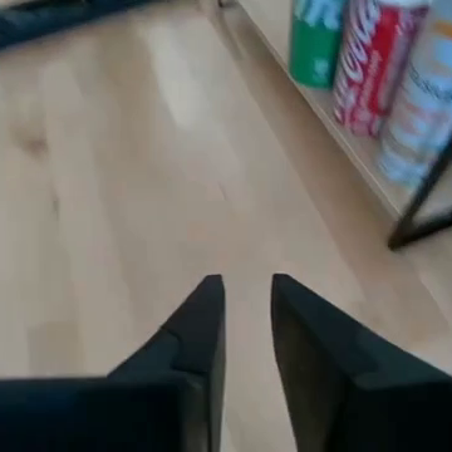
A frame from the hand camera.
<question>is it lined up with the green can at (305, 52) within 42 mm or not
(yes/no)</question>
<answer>No</answer>
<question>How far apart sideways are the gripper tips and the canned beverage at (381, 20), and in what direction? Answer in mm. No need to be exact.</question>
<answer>Right: 104 mm</answer>
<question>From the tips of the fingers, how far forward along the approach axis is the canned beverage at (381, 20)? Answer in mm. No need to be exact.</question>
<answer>Approx. 202 mm</answer>
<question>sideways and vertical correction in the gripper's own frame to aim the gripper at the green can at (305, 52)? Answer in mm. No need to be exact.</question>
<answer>Right: 76 mm, then up: 73 mm</answer>
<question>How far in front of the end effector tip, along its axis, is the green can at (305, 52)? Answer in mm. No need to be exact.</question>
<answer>Approx. 294 mm</answer>
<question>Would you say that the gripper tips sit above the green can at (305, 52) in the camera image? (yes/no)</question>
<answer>No</answer>
